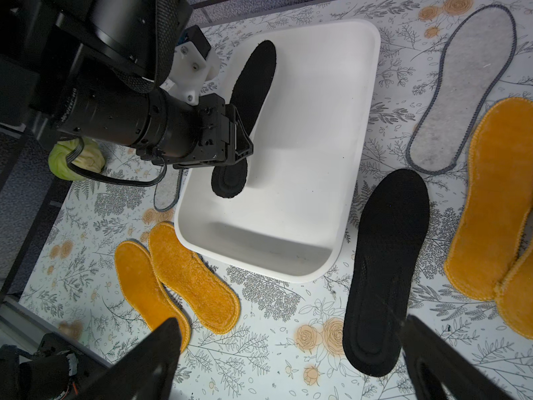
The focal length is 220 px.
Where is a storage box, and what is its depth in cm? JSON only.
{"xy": [311, 194], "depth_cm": 34.1}
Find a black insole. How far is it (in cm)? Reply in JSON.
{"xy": [256, 82], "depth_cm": 33.2}
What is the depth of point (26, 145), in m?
0.538
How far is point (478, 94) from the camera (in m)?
0.301
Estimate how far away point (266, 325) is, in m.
0.312
